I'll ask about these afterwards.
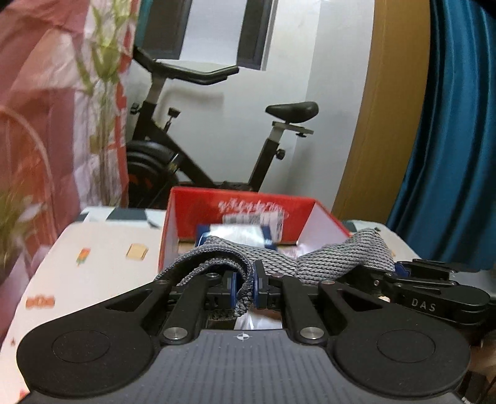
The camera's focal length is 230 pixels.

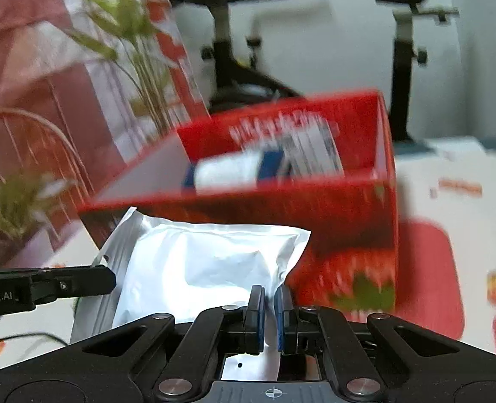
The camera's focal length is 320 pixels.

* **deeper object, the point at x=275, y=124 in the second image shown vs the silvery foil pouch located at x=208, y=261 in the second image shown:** the point at x=275, y=124 in the second image shown
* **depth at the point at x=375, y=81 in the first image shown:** 26 inches
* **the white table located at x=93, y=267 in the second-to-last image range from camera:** 14 inches
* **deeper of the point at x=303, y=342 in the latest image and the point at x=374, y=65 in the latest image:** the point at x=374, y=65 in the latest image
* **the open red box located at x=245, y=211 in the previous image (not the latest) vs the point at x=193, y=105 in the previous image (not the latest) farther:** the point at x=193, y=105 in the previous image (not the latest)
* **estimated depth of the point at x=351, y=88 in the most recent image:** 46 inches
